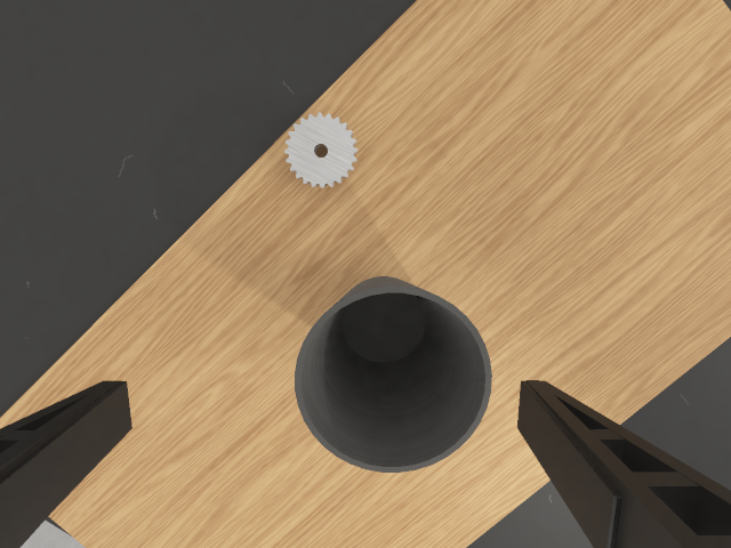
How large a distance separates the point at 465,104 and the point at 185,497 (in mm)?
345

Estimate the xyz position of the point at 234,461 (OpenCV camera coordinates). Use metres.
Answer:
(-0.097, 0.139, 0.317)

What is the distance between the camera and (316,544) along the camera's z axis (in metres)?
0.329

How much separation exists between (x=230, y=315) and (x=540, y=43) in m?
0.270

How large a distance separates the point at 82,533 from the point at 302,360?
0.913 ft

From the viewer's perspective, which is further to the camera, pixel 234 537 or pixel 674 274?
pixel 234 537

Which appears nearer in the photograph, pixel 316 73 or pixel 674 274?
pixel 316 73

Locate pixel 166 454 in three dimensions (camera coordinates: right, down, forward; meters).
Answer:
(-0.147, 0.134, 0.316)

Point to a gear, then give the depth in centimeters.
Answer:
(315, 138), 26.7 centimeters

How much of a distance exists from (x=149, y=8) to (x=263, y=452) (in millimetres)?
308

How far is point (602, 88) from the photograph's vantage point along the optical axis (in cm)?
27.4

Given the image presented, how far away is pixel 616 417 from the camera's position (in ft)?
1.024

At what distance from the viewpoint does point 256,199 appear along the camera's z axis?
28.5cm

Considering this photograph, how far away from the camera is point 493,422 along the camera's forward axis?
313 millimetres

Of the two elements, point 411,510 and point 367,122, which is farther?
point 411,510

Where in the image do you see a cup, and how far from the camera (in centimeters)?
[392, 377], 28.1 centimeters

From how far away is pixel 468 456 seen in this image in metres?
0.317

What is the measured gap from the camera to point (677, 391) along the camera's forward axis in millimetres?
311

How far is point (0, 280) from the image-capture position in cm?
29.6
